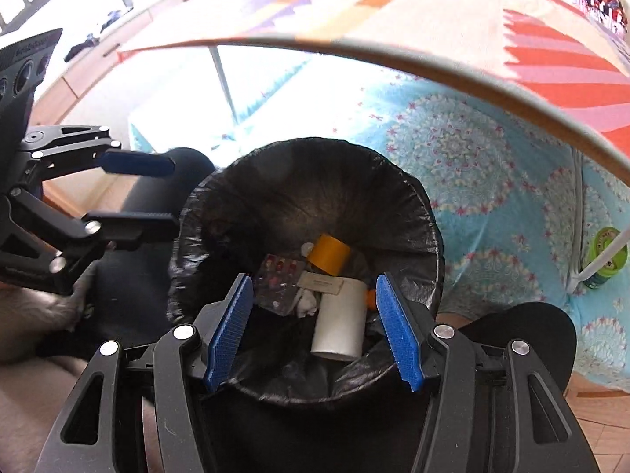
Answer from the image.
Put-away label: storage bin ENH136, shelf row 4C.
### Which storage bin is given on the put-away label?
Bin ENH136

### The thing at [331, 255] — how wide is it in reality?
around 45 mm

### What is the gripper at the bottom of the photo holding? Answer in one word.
Nothing

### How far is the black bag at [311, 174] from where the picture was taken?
around 274 mm

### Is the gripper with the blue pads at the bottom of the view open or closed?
The gripper is open.

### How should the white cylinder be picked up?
Grip it gently around its sides

